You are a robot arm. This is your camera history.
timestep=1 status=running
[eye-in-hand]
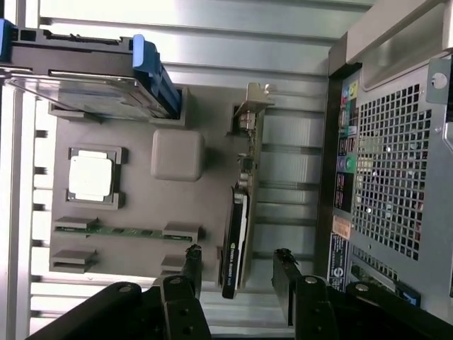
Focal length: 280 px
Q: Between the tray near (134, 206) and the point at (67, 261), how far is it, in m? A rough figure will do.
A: 0.08 m
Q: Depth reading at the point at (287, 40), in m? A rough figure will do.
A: 0.30 m
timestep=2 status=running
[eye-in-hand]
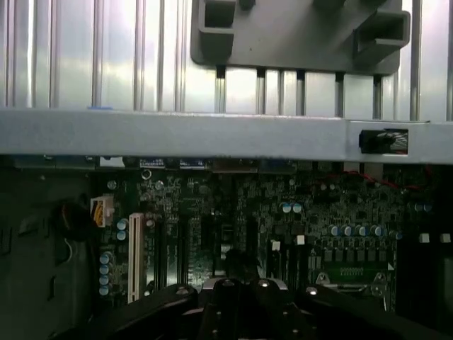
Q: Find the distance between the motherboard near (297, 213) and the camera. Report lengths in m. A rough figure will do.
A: 0.25 m
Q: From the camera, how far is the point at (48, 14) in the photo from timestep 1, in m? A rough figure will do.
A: 0.30 m
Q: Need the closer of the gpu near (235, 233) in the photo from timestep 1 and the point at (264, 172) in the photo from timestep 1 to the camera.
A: The gpu near (235, 233) in the photo from timestep 1
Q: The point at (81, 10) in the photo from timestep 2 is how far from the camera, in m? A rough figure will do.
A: 0.26 m
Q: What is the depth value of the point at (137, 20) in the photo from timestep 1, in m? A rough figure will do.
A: 0.30 m
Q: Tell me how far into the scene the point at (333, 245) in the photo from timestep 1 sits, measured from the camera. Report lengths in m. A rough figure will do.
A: 0.29 m
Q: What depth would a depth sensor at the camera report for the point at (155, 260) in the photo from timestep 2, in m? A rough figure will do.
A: 0.25 m
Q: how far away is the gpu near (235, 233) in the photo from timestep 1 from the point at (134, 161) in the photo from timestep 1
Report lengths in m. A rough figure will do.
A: 0.14 m
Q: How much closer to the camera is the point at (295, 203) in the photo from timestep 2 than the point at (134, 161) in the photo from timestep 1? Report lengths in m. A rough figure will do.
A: 0.04 m
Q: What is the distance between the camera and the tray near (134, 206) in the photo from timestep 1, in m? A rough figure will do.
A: 0.30 m
